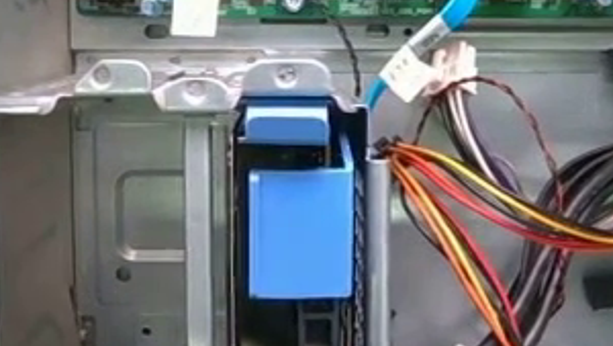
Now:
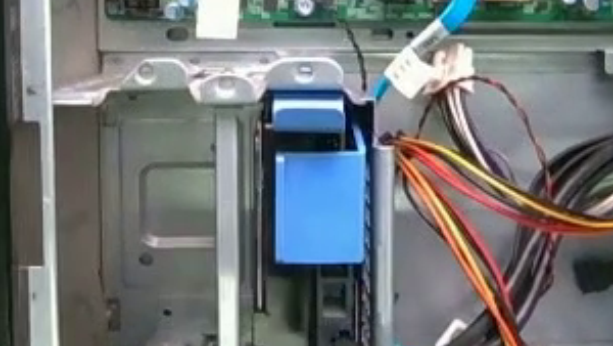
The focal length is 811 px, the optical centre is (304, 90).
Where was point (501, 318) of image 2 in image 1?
[508, 342]
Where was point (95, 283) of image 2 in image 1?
[65, 301]
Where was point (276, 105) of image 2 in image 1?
[251, 114]
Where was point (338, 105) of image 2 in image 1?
[322, 114]
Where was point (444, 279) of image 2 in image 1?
[445, 294]
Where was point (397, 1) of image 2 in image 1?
out of view
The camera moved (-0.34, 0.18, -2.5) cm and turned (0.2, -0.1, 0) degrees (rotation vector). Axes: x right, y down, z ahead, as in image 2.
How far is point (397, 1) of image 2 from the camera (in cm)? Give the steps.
In image 1: out of view, so can't triangulate
Depth by eye ≈ 32.2 cm
